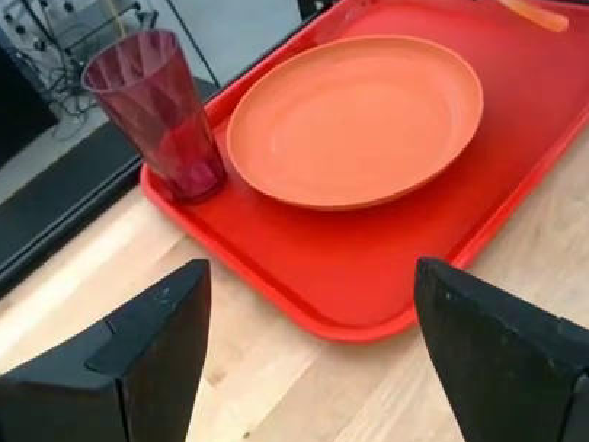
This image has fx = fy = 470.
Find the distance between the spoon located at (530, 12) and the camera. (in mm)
About 511 mm.
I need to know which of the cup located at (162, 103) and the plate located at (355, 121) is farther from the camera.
The plate.
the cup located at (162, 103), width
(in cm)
About 7.3 cm.
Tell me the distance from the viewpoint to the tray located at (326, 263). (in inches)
About 15.8 in.
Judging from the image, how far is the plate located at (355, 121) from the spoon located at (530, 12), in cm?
About 23.0 cm.
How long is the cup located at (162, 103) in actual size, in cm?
About 16.5 cm.
